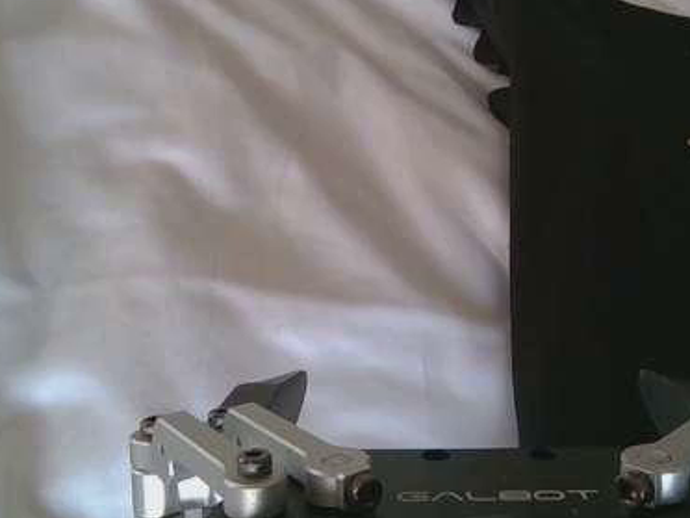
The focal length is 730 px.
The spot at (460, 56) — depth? Roughly 44.5 centimeters.
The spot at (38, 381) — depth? Roughly 24.5 centimeters.
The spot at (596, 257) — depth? Roughly 31.2 centimeters.
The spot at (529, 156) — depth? Roughly 34.1 centimeters.
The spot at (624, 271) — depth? Roughly 31.2 centimeters.
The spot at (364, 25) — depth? Roughly 44.6 centimeters.
